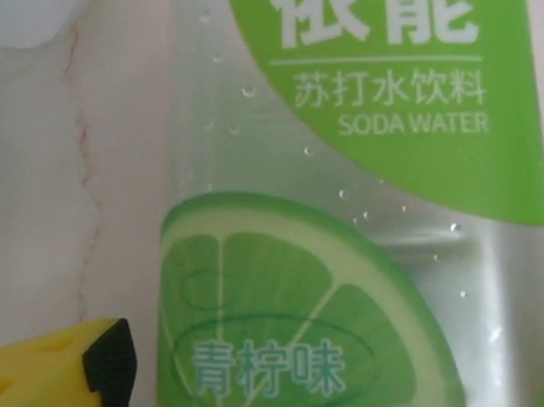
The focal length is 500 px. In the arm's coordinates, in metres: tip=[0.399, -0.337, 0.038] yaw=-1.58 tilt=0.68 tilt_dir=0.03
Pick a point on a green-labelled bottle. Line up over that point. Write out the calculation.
Green-labelled bottle: pixel (361, 172)
Spot straight below the gripper: (320, 342)
Offset right in the image ≈ 0.007 m
Offset up in the image ≈ 0.026 m
Image right, in the arm's axes = (cos(yaw), sin(yaw)) = (cos(-1.58), sin(-1.58)) = (-0.009, -1.000)
Image up, in the arm's axes = (-sin(yaw), cos(yaw)) = (1.000, -0.009)
Move = offset right * image right + offset up * image up = 0.007 * (-0.009, -1.000) + 0.026 * (1.000, -0.009) = (0.026, -0.007) m
Target = tip + move = (0.399, -0.337) + (0.026, -0.007) = (0.425, -0.344) m
Distance to move = sqrt(0.026^2 + (-0.007)^2) = 0.027 m
Lined up already (within 0.02 m)? 0.027 >= 0.02, so no
